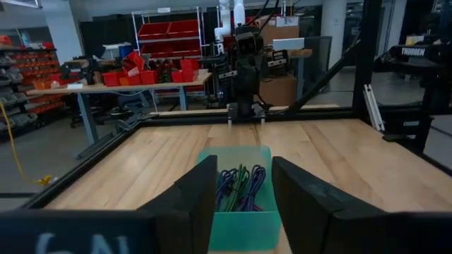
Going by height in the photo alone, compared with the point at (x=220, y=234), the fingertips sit higher.
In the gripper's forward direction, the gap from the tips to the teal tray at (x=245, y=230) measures 4.5 inches.
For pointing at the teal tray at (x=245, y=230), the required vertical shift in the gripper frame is down.
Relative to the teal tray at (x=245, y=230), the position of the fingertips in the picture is higher.
